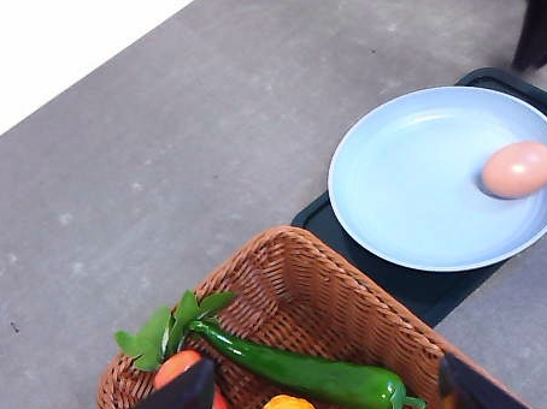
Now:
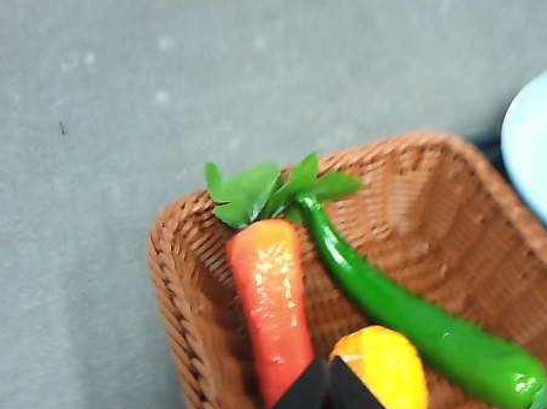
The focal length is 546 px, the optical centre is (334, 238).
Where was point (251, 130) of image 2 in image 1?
[154, 265]
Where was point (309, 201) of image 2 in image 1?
[199, 325]
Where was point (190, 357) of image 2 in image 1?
out of view
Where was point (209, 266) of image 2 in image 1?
hidden
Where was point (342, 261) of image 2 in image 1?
[241, 355]
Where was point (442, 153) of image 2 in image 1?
[283, 242]
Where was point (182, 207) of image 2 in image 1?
[112, 372]
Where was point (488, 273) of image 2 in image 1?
[347, 315]
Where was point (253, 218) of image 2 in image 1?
[163, 358]
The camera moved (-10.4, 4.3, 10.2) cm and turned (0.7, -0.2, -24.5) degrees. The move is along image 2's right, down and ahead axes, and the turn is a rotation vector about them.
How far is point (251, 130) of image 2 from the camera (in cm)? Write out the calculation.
In image 1: (154, 265)
Lens distortion: small
Corrected for the turn = (154, 265) rotated by (-0.7, 0.2, 24.5) degrees = (160, 195)
Shift in x = 160 − 251 = -91 px
Pixels from centre = 160 − 334 = -174 px
Depth = (focal length × move right − pixels from centre × move ahead) / shift = (546 × (-10.4) − (-174) × 10.2) / (-91) = (-5678.4 − (-1774.8)) / (-91) = -3903.6 / (-91) = 42.9 cm
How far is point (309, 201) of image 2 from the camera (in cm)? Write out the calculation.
In image 1: (199, 325)
Lens distortion: small
Corrected for the turn = (199, 325) rotated by (-0.7, 0.2, 24.5) degrees = (175, 268)
Shift in x = 175 − 309 = -134 px
Pixels from centre = 175 − 334 = -159 px
Depth = (focal length × move right − pixels from centre × move ahead) / shift = (546 × (-10.4) − (-159) × 10.2) / (-134) = (-5678.4 − (-1621.8)) / (-134) = -4056.6 / (-134) = 30.3 cm
